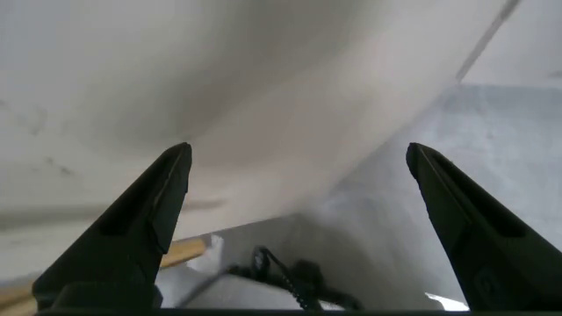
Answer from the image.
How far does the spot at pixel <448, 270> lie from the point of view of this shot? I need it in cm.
approximately 59.7 cm
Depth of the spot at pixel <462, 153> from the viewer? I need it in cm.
approximately 61.8 cm
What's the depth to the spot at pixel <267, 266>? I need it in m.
approximately 0.561 m
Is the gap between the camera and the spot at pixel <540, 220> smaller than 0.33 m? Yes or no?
no
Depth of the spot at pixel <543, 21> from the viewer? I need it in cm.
approximately 35.5 cm
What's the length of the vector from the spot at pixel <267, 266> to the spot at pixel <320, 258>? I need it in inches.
approximately 6.9 in
